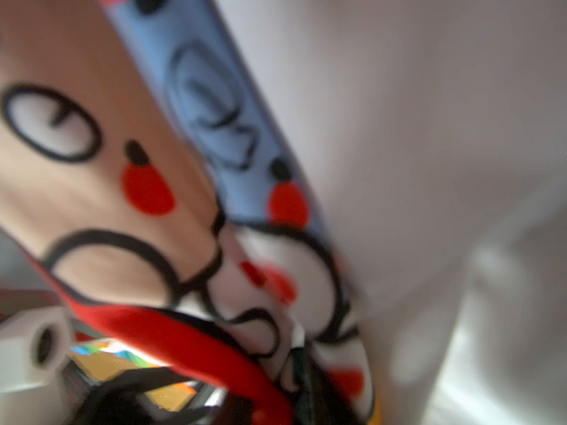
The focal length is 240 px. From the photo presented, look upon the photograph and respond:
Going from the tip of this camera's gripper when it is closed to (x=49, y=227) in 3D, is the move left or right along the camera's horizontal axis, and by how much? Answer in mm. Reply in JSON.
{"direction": "left", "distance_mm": 53}

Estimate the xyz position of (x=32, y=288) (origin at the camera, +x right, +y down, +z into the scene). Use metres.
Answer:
(-0.229, 0.065, 0.211)

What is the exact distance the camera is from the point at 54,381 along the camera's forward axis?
157 mm

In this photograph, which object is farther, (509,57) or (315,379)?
(315,379)

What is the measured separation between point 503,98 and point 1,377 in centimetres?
22.1

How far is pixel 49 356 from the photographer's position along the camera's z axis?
0.142m

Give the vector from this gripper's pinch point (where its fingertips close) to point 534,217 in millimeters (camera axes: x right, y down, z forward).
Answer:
(62, -48, -38)

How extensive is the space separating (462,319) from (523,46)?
6.9cm

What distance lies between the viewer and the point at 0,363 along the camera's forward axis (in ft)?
0.382

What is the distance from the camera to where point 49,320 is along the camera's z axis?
145 mm

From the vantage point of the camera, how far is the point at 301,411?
8.8 cm

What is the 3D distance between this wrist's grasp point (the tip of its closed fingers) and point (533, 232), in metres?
0.086

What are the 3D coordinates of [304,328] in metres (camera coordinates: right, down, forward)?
(0.006, 0.034, 0.074)

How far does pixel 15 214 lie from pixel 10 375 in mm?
128

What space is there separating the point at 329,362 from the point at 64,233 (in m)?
0.079

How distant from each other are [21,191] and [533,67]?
0.109 meters

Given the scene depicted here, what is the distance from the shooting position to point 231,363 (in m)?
0.076

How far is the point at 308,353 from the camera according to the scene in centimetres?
7.7

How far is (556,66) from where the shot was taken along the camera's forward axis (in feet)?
0.145

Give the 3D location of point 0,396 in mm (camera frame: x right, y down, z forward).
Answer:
(-143, 87, 118)

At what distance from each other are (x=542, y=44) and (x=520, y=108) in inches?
0.40

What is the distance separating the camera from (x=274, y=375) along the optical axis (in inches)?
3.32
